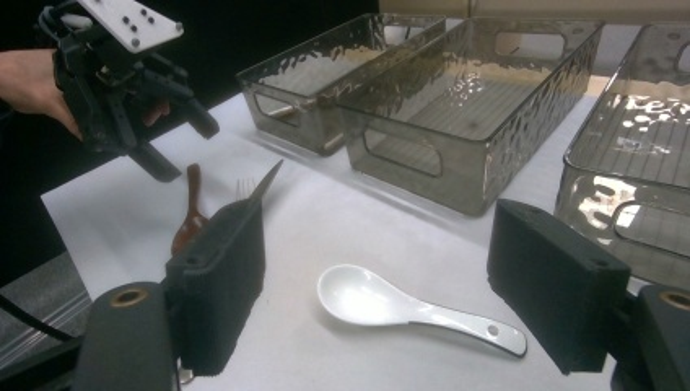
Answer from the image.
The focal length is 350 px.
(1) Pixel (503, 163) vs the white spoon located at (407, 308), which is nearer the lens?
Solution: the white spoon located at (407, 308)
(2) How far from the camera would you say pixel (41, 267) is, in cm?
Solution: 149.7 cm
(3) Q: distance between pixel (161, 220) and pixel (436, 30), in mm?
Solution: 414 mm
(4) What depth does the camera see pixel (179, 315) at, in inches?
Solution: 2.6 in
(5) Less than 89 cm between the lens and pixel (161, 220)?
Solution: yes
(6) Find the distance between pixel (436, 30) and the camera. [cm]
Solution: 46.7 cm
